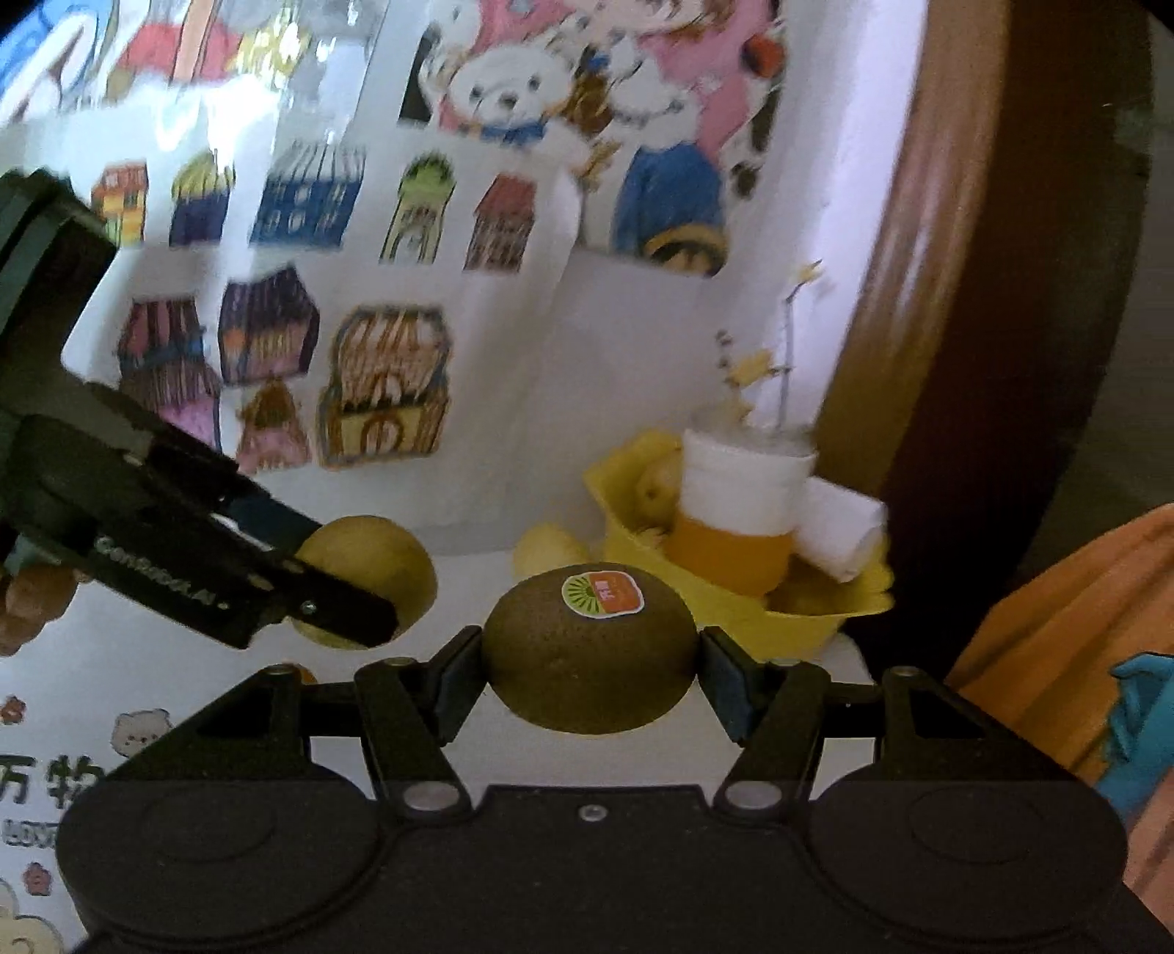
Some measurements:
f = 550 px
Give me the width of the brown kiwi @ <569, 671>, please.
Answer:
2 inches
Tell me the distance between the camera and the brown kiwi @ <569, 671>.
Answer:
5 inches
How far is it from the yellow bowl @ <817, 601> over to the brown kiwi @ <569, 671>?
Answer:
11 inches
